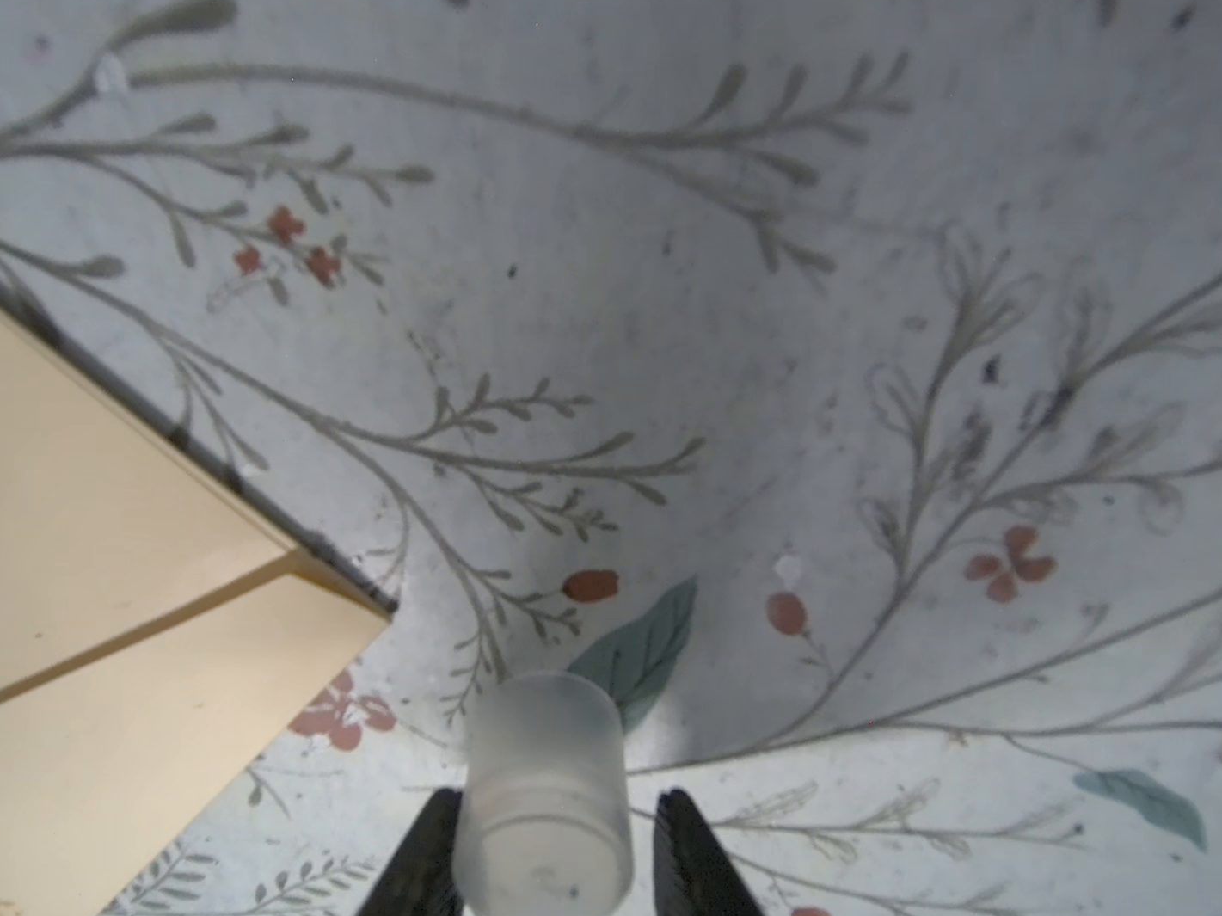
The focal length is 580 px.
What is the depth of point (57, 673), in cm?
9.4
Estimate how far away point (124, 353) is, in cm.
7.6
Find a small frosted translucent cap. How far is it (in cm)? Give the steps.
Position in the image: (543, 819)
Endpoints: (462, 795), (628, 812)
Size in pixels = √((628 − 462)² + (812 − 795)²) = 167 px
True size ≈ 2.3 cm
Distance = focal length × true size ÷ size in pixels = 580 × 2.3 ÷ 167 = 8.0 cm
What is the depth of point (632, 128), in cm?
6.5
